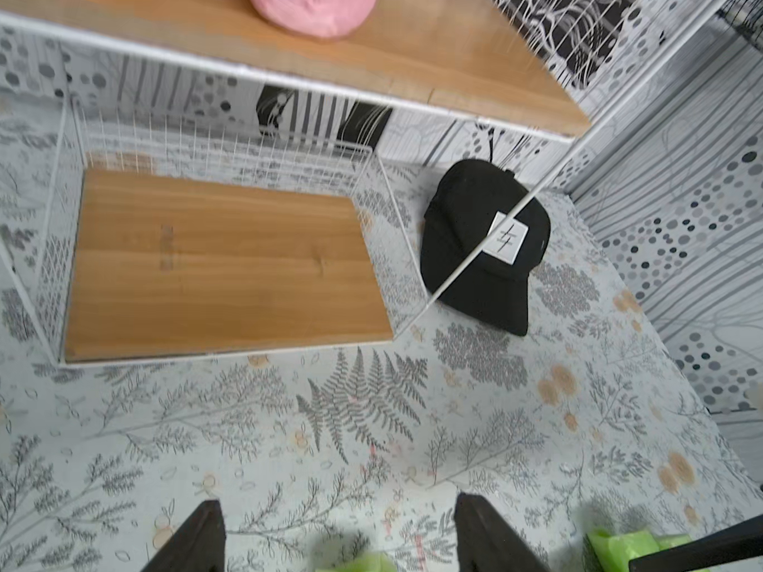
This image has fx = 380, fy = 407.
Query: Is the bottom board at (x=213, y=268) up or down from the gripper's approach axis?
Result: down
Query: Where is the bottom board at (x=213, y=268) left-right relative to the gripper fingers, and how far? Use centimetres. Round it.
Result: left 12 cm
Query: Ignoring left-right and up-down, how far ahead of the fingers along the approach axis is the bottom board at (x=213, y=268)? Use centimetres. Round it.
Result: ~28 cm
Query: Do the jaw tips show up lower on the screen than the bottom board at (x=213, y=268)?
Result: yes
